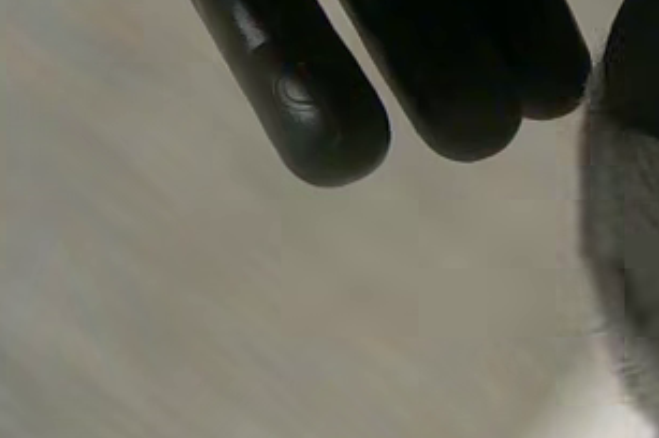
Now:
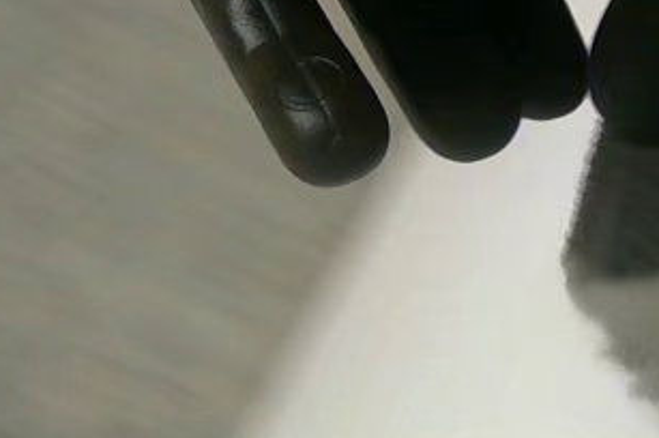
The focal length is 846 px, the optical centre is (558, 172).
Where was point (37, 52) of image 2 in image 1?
[266, 235]
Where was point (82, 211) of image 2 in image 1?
[272, 392]
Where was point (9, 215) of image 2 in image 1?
[207, 386]
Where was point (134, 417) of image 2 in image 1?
out of view
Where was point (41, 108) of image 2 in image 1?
[258, 287]
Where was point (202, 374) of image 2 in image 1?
out of view
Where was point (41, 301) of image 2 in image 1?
out of view
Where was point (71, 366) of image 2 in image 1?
out of view
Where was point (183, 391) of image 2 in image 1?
out of view
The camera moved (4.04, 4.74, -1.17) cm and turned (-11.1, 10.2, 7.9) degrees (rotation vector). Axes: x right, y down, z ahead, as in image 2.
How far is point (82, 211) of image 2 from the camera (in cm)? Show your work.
Match in image 1: (272, 392)
Lens distortion: small
With the camera's turn undone = (272, 392) rotated by (11.1, -10.2, -7.9) degrees = (130, 282)
Disparity in y = 282 - 211 = 71 px
Pixels from centre = 282 - 172 = 110 px
Depth = (focal length × move down - pixels from centre × move ahead) / disparity = (846 × 4.74 - 110 × (-1.17)) / 71 = (4010.04 - (-128.7)) / 71 = 4138.74 / 71 = 58.3 cm
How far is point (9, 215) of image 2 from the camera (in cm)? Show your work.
Match in image 1: (207, 386)
Lens distortion: small
With the camera's turn undone = (207, 386) rotated by (11.1, -10.2, -7.9) degrees = (56, 288)
Disparity in y = 288 - 215 = 73 px
Pixels from centre = 288 - 172 = 116 px
Depth = (focal length × move down - pixels from centre × move ahead) / disparity = (846 × 4.74 - 116 × (-1.17)) / 73 = (4010.04 - (-135.72)) / 73 = 4145.76 / 73 = 56.8 cm
